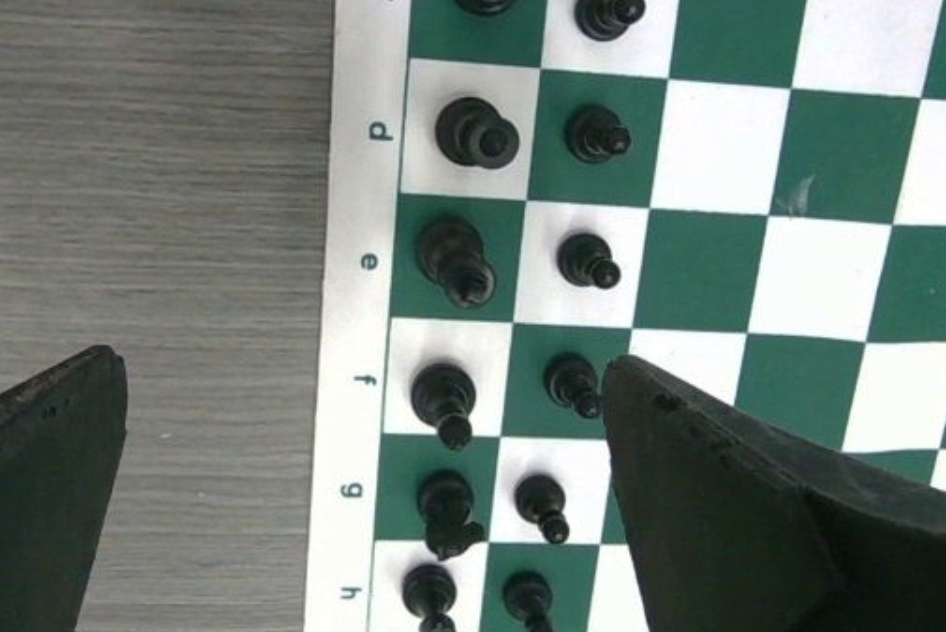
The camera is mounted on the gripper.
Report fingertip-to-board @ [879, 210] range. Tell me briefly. Around 18.3 cm to the board.
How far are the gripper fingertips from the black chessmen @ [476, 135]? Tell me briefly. I estimate 7.1 cm.
